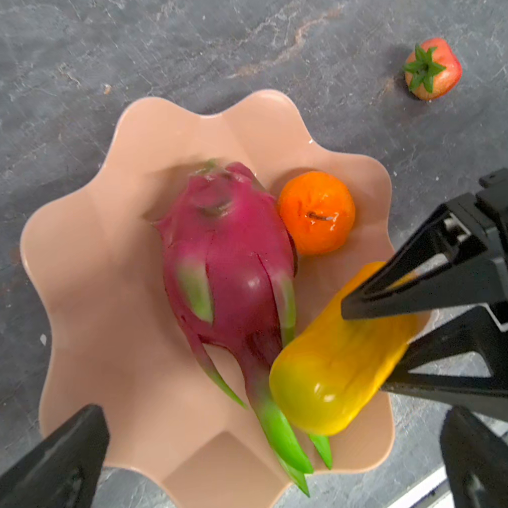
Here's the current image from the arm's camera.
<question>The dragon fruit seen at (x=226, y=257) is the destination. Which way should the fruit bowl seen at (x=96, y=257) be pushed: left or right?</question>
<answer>right</answer>
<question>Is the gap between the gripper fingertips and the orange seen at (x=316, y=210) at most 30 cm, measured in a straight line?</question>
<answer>yes</answer>
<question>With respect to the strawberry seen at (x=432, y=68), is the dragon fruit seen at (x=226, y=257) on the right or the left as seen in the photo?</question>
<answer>left</answer>
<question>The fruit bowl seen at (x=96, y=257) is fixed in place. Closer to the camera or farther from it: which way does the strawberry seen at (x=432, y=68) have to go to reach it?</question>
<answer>closer</answer>
